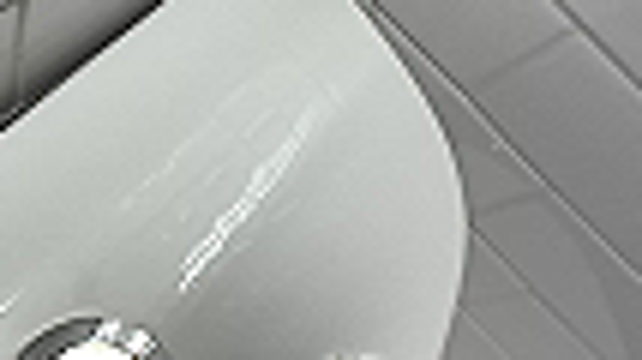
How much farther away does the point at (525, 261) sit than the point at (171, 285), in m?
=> 0.215 m
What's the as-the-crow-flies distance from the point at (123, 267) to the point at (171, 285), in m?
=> 0.019 m
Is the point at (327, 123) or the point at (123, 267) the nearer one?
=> the point at (123, 267)
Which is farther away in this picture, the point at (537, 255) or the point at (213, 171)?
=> the point at (537, 255)
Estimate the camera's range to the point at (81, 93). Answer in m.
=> 0.195 m
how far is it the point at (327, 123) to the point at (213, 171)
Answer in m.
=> 0.061 m
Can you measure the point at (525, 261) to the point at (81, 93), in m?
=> 0.330 m
